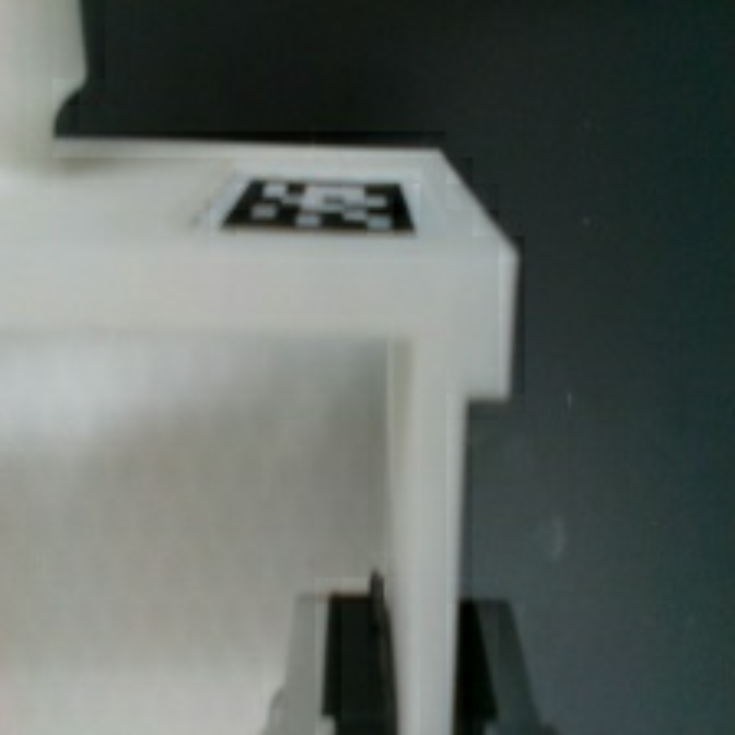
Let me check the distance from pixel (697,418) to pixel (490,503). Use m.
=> 0.059 m
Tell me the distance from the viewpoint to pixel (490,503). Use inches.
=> 6.0 in
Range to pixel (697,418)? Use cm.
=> 14.6 cm
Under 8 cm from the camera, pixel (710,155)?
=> no
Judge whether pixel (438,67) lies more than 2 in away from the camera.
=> yes
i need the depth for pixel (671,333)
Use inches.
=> 5.6 in
